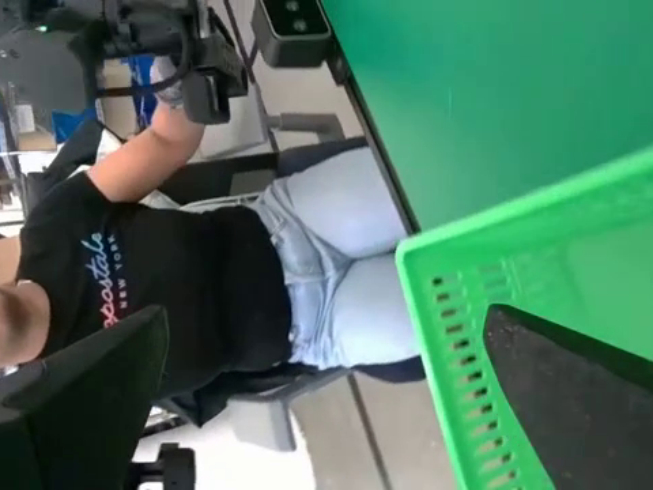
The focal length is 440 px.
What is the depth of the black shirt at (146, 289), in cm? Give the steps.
Physical size ≈ 41.5 cm
Opposite edges: (21, 263), (290, 320)
Size in the image = √((290 - 21)² + (320 - 263)²) = 275 px
Depth = focal length × physical size / size in the image = 440 × 41.5 / 275 = 66.4 cm
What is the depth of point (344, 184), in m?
0.72
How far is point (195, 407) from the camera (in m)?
0.92
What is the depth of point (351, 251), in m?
0.74
